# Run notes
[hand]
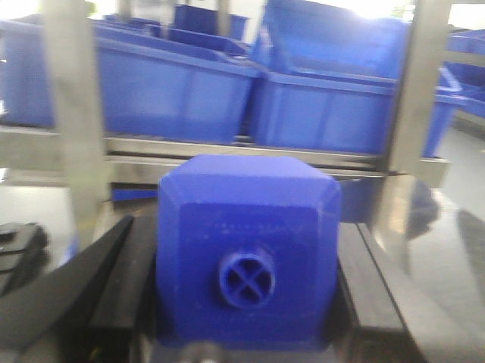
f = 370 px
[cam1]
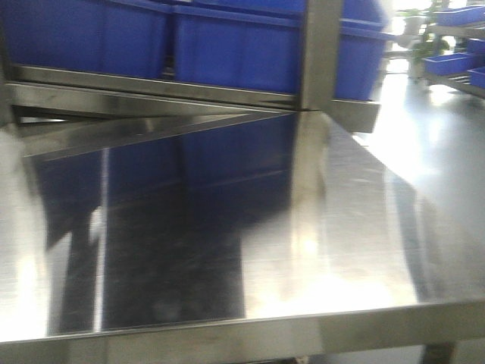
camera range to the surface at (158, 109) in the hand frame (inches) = 28.6
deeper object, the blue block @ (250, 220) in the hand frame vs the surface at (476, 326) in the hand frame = surface at (476, 326) in the hand frame
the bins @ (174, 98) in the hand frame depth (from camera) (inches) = 28.7
